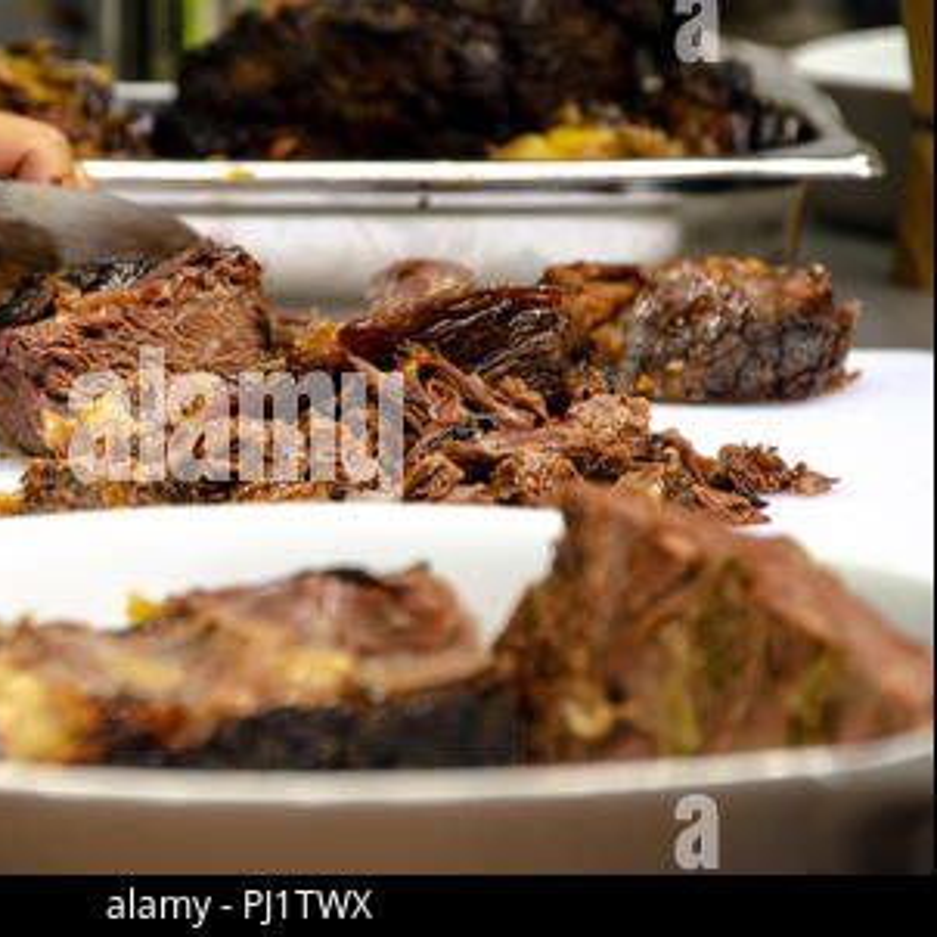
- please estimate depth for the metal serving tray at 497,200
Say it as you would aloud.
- One thousand one hundred eighty millimetres.
